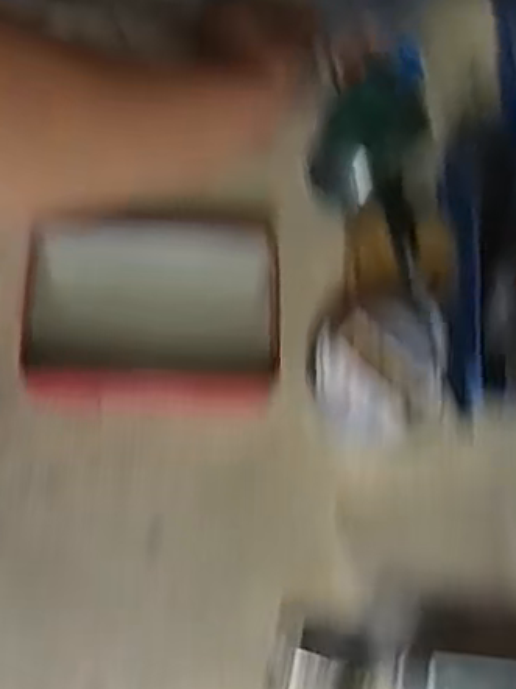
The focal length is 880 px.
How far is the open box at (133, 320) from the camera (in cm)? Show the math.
Endpoints: (21, 307), (280, 307)
Real size ≈ 13.4 cm
Size in pixels = 280 - 21 = 259 px
Depth = focal length · real size / size in pixels = 880 · 13.4 / 259 = 45.5 cm
